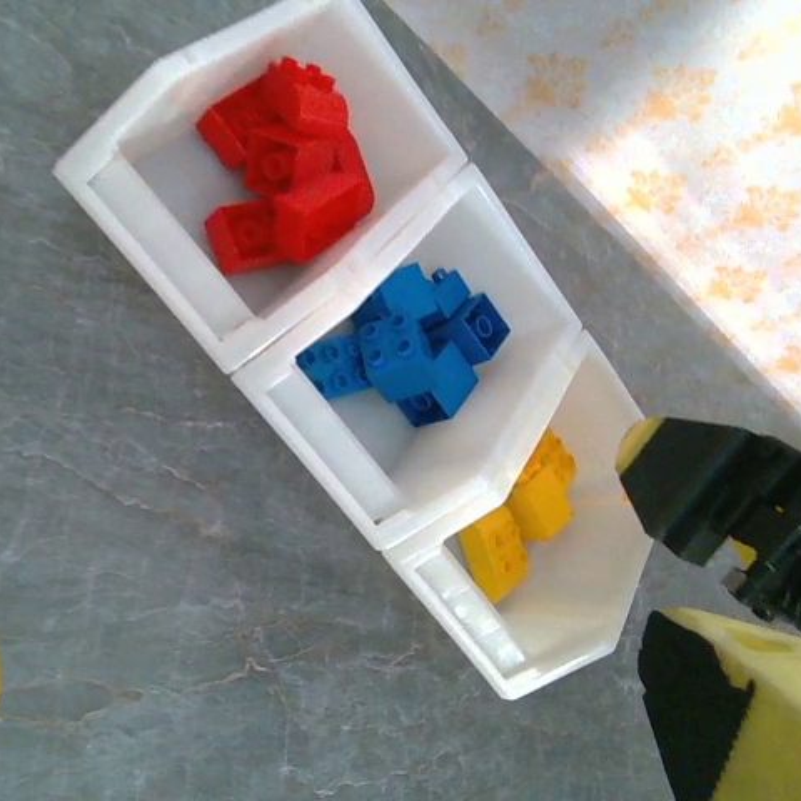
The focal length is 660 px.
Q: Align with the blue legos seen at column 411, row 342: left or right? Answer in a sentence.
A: The blue legos seen at column 411, row 342 lies to the gripper's right.
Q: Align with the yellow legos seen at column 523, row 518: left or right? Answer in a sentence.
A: The yellow legos seen at column 523, row 518 lies to the gripper's right.
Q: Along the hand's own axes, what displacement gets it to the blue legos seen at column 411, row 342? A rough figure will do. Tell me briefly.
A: It's 5cm right, 5cm down and 25cm forward.
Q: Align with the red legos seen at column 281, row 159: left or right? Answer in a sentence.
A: The red legos seen at column 281, row 159 lies to the gripper's left.
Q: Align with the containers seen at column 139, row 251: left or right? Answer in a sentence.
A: The containers seen at column 139, row 251 lies to the gripper's left.
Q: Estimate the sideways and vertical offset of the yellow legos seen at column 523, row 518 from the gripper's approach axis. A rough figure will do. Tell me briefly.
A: Move the gripper 13cm right and 17cm down.
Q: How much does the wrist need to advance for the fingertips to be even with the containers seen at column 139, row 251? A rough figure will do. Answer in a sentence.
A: In the gripper's forward direction, the gap from the tips to the containers seen at column 139, row 251 measures 22cm.
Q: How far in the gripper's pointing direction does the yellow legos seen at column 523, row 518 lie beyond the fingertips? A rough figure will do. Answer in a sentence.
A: The along-axis distance from the fingertips to the yellow legos seen at column 523, row 518 works out to 27cm.
